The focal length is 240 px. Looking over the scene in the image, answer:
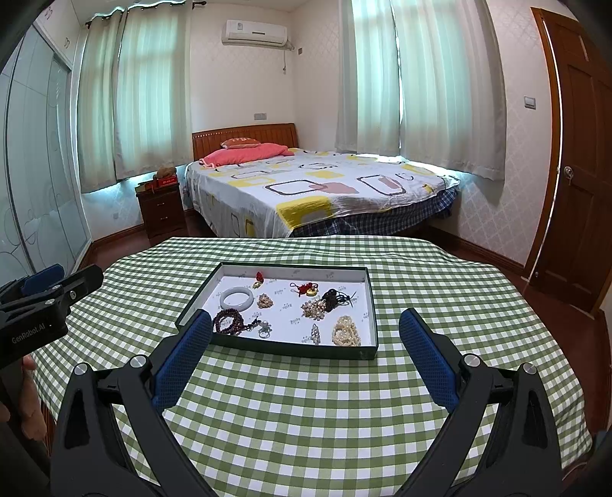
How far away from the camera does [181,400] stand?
247 mm

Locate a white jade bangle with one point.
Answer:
(236, 297)

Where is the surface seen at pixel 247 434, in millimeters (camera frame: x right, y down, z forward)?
(-72, 230, 215)

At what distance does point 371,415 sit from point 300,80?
10.694 ft

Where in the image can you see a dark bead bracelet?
(228, 321)

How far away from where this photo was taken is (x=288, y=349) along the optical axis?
321 millimetres

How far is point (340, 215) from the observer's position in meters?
0.89

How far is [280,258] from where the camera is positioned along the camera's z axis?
23.14 inches

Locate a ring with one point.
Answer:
(264, 332)

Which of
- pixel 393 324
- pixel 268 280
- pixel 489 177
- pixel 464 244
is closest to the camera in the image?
pixel 393 324

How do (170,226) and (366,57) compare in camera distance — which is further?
(170,226)

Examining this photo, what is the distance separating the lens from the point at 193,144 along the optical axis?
2210 mm

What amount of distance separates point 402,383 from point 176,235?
2.25 meters

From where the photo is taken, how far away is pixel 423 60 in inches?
47.17

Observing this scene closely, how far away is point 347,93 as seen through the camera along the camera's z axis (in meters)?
1.89

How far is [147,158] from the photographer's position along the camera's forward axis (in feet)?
6.37

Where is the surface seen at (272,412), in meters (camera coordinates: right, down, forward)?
(-0.043, 0.213, 0.247)

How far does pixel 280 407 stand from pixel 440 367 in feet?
0.85

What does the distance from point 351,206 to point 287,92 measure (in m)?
2.59

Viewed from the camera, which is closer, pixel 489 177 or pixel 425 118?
pixel 489 177
